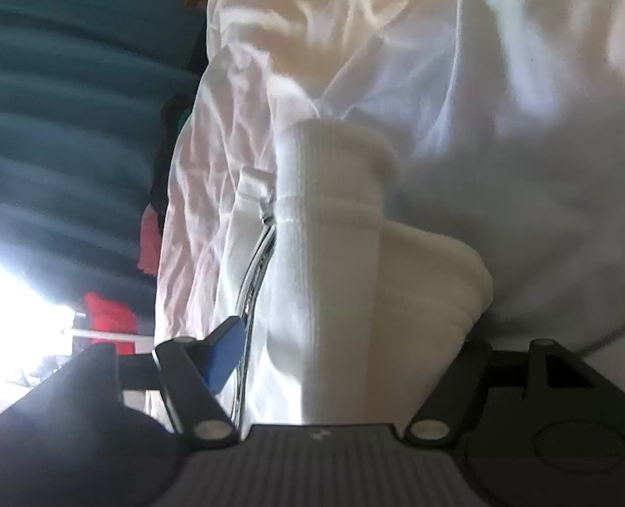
Calculate the distance from the surface at (406,89) to the surface at (499,323). Report lengths in m.
0.119

Seen from the camera, which is farther off, the surface at (153,202) or the surface at (508,143)?
surface at (153,202)

Depth of the surface at (499,323) from the viewer? Report lengths in m.
0.121

Give me the depth of the surface at (472,21). Report lengths in m.
0.134

I need to know: is the surface at (406,89) nearer the camera than the surface at (85,498) is?
No.

dist the surface at (91,91) to the surface at (508,143)? Report lengths in m.
1.646

